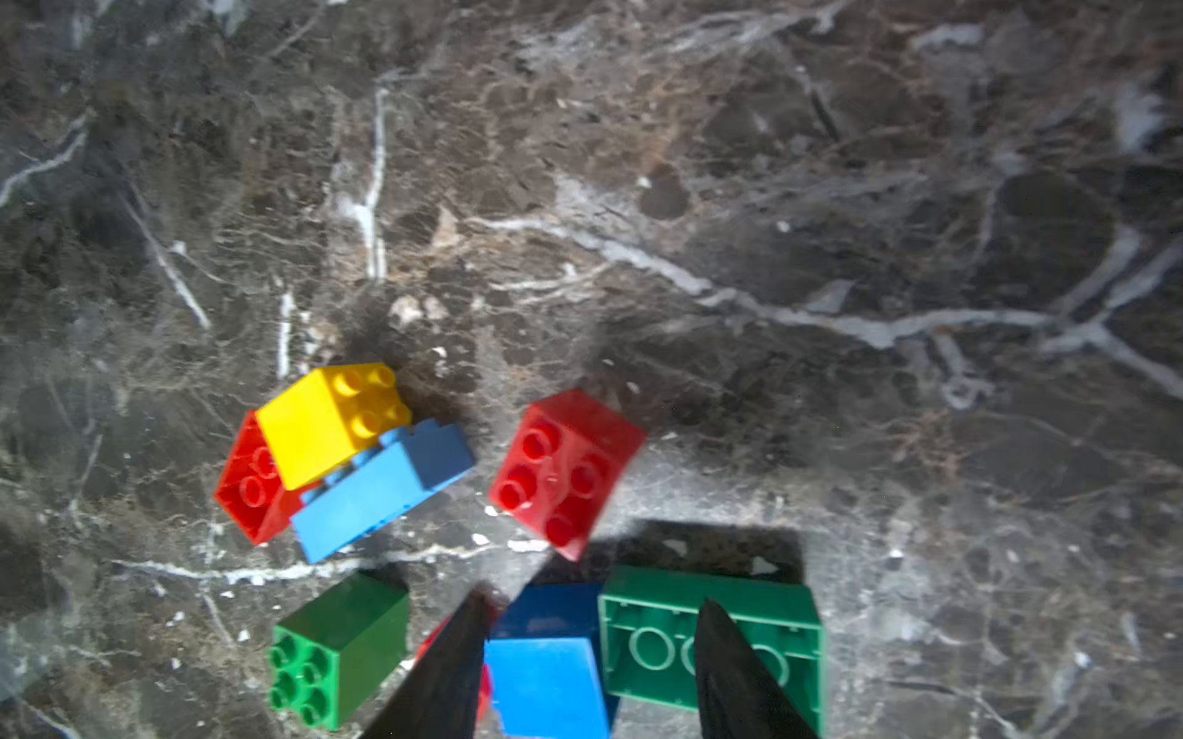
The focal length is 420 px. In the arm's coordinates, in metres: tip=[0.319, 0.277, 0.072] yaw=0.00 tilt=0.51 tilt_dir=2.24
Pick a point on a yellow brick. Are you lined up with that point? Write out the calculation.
Yellow brick: at (321, 422)
Where the gripper would land: (640, 518)
Error right in the image ≈ -0.111 m
Error up in the image ≈ 0.031 m
Image right, in the arm's axes = (cos(yaw), sin(yaw)) = (cos(0.00), sin(0.00)) = (1.000, 0.000)
Image up, in the arm's axes = (-sin(yaw), cos(yaw)) = (0.000, 1.000)
Move = error right · image right + error up · image up = -0.111 · (1.000, 0.000) + 0.031 · (0.000, 1.000) = (-0.111, 0.031) m
Goal = tip + move = (0.319, 0.277) + (-0.111, 0.031) = (0.208, 0.308) m
Distance to move = √((-0.111)² + 0.031²) = 0.115 m
Lined up (within 0.02 m)? 0.115 ≥ 0.02, so no
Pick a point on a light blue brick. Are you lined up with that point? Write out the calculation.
Light blue brick: at (385, 493)
Where the gripper would land: (640, 518)
Error right in the image ≈ -0.084 m
Error up in the image ≈ 0.009 m
Image right, in the arm's axes = (cos(yaw), sin(yaw)) = (cos(0.00), sin(0.00)) = (1.000, 0.000)
Image up, in the arm's axes = (-sin(yaw), cos(yaw)) = (0.000, 1.000)
Move = error right · image right + error up · image up = -0.084 · (1.000, 0.000) + 0.009 · (0.000, 1.000) = (-0.084, 0.009) m
Goal = tip + move = (0.319, 0.277) + (-0.084, 0.009) = (0.235, 0.286) m
Distance to move = √((-0.084)² + 0.009²) = 0.084 m
Lined up (within 0.02 m)? 0.084 ≥ 0.02, so no
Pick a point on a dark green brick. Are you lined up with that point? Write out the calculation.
Dark green brick: at (788, 645)
Where the gripper would land: (640, 518)
Error right in the image ≈ 0.047 m
Error up in the image ≈ -0.021 m
Image right, in the arm's axes = (cos(yaw), sin(yaw)) = (cos(0.00), sin(0.00)) = (1.000, 0.000)
Image up, in the arm's axes = (-sin(yaw), cos(yaw)) = (0.000, 1.000)
Move = error right · image right + error up · image up = 0.047 · (1.000, 0.000) + (-0.021) · (0.000, 1.000) = (0.047, -0.021) m
Goal = tip + move = (0.319, 0.277) + (0.047, -0.021) = (0.366, 0.256) m
Distance to move = √(0.047² + (-0.021)²) = 0.051 m
Lined up (within 0.02 m)? 0.051 ≥ 0.02, so no
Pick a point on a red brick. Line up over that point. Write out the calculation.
Red brick: at (249, 493)
Where the gripper would land: (640, 518)
Error right in the image ≈ -0.171 m
Error up in the image ≈ -0.005 m (measured in the arm's xy plane; from this camera angle, the point appears above the landing spot)
Image right, in the arm's axes = (cos(yaw), sin(yaw)) = (cos(0.00), sin(0.00)) = (1.000, 0.000)
Image up, in the arm's axes = (-sin(yaw), cos(yaw)) = (0.000, 1.000)
Move = error right · image right + error up · image up = -0.171 · (1.000, 0.000) + (-0.005) · (0.000, 1.000) = (-0.171, -0.005) m
Goal = tip + move = (0.319, 0.277) + (-0.171, -0.005) = (0.148, 0.272) m
Distance to move = √((-0.171)² + (-0.005)²) = 0.171 m
Lined up already (within 0.02 m)? 0.171 ≥ 0.02, so no
